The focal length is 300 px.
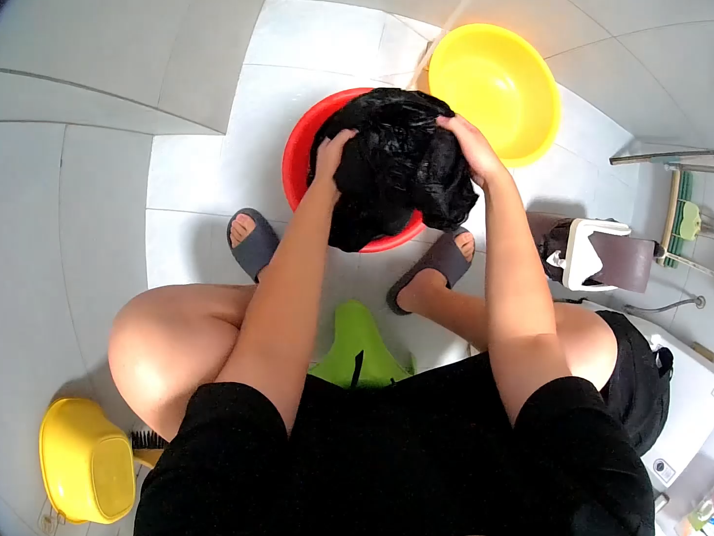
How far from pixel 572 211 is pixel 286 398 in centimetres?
100.0

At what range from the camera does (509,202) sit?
1.294ft

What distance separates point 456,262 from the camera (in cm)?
75.5

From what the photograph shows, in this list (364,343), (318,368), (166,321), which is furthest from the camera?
(364,343)

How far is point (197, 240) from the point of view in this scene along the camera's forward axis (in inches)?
27.89

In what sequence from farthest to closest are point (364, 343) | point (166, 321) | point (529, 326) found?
point (364, 343) > point (529, 326) > point (166, 321)

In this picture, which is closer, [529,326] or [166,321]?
[166,321]

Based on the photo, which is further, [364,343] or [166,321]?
[364,343]

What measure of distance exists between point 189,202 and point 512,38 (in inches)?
35.69

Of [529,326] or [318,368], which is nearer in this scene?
[529,326]

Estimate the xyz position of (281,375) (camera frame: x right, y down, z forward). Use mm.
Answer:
(-83, 116, 308)

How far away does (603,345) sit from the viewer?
13.26 inches

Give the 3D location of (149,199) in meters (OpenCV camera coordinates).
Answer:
(-0.562, -0.183, 0.656)

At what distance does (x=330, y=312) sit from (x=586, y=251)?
679 millimetres

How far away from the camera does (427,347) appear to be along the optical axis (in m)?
0.930

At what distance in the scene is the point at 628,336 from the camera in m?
0.506

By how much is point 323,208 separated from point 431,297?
0.368m

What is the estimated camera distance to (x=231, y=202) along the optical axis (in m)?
0.688

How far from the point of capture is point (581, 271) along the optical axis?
58.9 cm

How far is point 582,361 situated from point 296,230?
45.5 cm

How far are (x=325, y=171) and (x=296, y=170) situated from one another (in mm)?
174

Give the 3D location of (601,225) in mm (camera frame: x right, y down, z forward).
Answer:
(591, -108, 552)

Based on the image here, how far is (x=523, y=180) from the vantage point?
0.787 m
